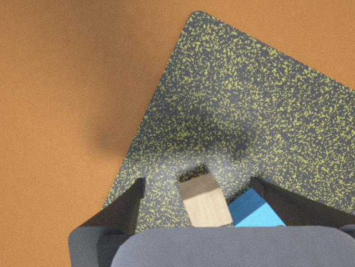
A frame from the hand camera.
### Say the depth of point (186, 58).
6 inches

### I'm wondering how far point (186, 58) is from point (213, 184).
4 inches

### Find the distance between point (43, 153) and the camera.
6 inches

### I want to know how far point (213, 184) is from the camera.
6 inches

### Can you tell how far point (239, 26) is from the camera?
6 inches

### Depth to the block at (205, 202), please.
6 inches

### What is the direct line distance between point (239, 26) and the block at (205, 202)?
6 inches

